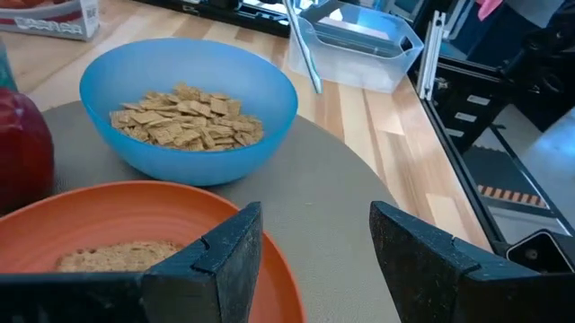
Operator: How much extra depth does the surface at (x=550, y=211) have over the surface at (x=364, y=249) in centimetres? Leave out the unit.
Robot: 147.5
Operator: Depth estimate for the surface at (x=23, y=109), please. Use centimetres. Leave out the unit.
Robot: 17.6
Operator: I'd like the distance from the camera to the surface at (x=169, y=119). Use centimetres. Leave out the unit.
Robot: 25.1
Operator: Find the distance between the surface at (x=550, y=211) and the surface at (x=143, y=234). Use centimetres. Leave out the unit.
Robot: 225.9
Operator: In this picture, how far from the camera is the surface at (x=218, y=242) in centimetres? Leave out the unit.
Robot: 7.1
